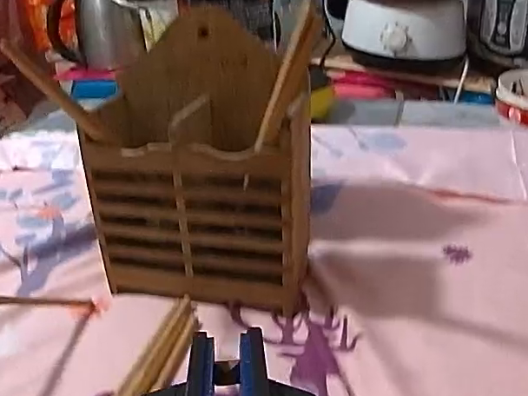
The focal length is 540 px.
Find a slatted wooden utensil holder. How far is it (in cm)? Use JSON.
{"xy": [195, 210], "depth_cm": 34.5}
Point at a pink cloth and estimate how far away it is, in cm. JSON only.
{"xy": [452, 347], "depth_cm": 30.3}
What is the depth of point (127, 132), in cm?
38.8
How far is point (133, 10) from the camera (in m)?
1.058
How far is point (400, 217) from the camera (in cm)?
44.5
